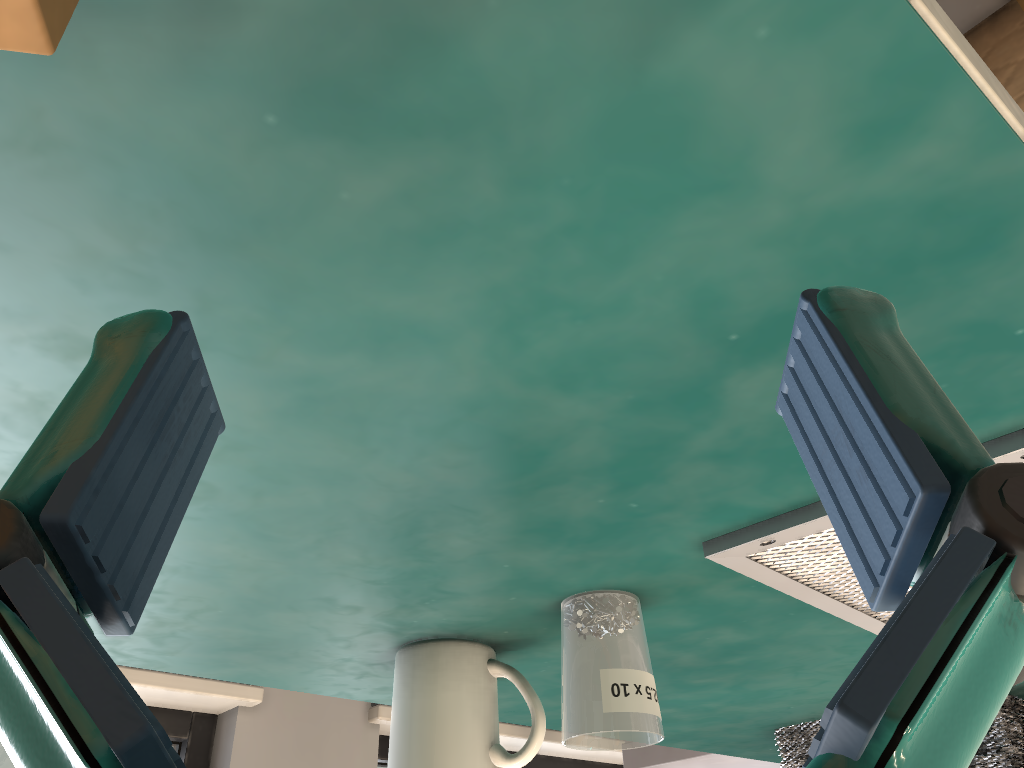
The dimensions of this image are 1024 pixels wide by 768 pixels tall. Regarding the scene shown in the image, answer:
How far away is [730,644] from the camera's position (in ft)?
2.066

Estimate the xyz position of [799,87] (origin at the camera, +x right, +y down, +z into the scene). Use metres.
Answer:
(0.074, -0.077, 0.211)

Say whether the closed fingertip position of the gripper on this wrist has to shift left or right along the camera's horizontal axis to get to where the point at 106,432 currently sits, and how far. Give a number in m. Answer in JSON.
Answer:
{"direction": "left", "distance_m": 0.050}

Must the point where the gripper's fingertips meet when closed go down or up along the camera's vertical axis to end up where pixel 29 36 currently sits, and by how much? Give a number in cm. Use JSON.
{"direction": "up", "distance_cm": 5.4}

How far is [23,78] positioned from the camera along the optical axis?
20.2cm

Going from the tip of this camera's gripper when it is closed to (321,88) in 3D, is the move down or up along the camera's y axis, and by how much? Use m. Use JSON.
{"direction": "up", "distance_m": 0.071}

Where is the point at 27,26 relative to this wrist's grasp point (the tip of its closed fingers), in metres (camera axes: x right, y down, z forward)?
(-0.078, -0.055, -0.001)

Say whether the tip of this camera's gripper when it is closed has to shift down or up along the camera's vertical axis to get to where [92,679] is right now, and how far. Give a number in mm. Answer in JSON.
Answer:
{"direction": "down", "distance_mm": 33}

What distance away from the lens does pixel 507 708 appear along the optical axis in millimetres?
787

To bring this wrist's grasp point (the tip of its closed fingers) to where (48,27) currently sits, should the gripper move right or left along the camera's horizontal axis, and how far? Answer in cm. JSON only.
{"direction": "left", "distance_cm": 7.5}

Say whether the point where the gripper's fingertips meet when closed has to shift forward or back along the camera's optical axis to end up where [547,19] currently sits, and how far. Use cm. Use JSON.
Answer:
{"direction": "forward", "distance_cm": 5.7}

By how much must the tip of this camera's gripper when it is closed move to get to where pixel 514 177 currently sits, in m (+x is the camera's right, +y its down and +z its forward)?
(0.003, -0.055, 0.097)

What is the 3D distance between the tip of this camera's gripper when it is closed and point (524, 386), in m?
0.187

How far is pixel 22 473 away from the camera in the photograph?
101 mm

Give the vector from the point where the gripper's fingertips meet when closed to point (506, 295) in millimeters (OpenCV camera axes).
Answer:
(1, -26, 140)

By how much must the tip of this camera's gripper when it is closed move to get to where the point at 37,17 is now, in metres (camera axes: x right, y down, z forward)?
(-0.076, -0.056, -0.002)

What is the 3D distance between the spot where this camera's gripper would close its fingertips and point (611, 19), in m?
0.104
